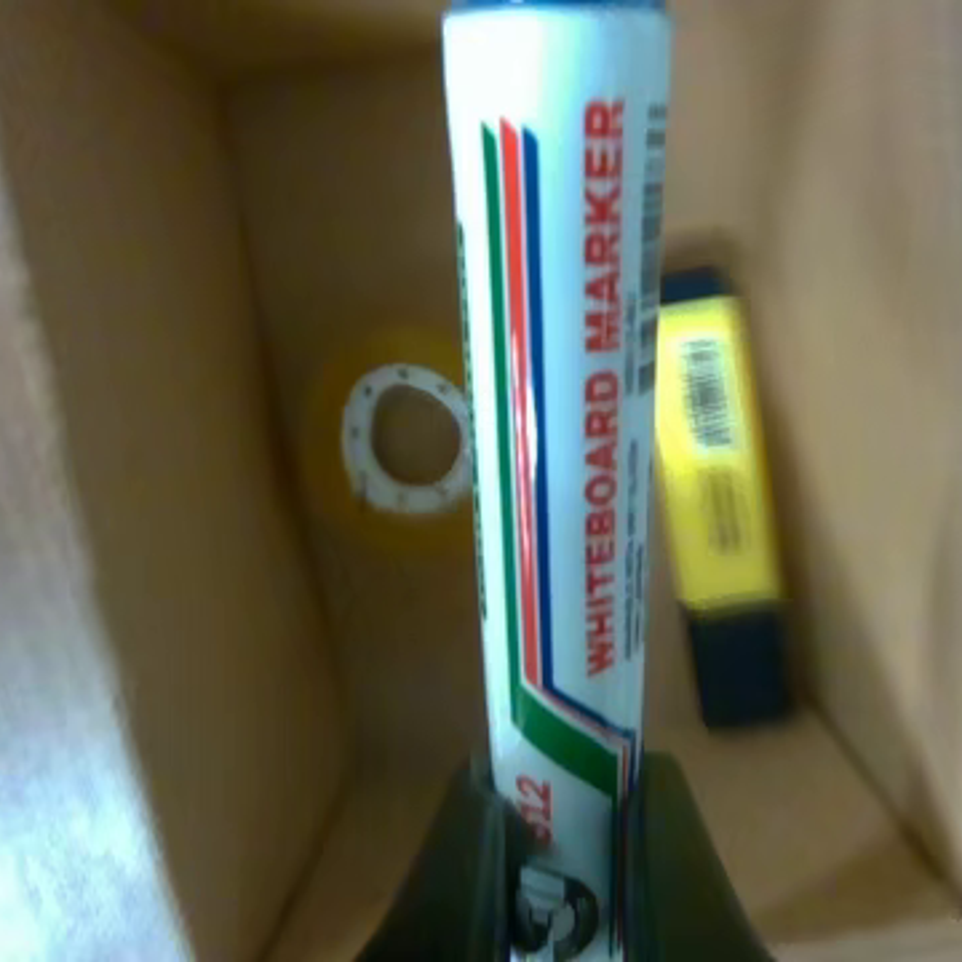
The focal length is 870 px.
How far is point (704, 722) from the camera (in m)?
0.23
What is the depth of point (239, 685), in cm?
17.6
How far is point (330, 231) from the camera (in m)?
0.22
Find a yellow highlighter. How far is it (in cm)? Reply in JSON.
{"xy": [714, 471], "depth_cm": 21.3}
